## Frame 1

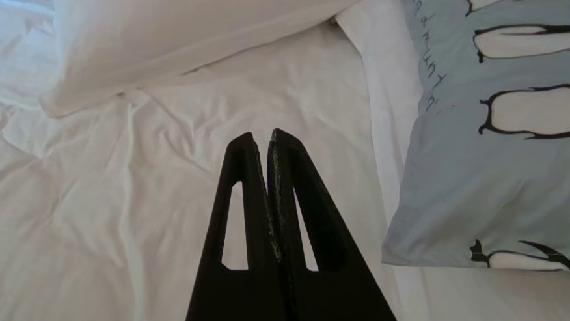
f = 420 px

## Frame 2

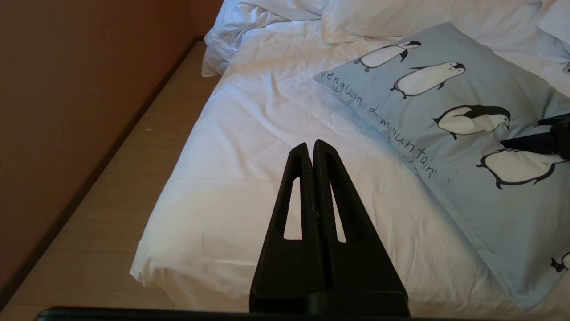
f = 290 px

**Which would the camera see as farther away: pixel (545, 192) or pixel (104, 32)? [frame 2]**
Pixel (104, 32)

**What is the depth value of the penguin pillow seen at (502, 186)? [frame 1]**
38.3 centimetres

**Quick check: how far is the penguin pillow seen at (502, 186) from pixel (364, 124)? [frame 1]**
32.2 centimetres

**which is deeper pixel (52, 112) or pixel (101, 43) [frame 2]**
Pixel (101, 43)

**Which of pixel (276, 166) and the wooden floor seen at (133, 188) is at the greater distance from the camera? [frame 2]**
The wooden floor seen at (133, 188)

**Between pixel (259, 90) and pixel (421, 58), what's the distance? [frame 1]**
27.1 centimetres

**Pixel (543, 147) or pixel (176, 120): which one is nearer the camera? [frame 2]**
Pixel (543, 147)

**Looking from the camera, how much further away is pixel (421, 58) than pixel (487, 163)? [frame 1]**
17.9 centimetres

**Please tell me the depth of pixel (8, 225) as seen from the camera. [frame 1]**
49.4 centimetres

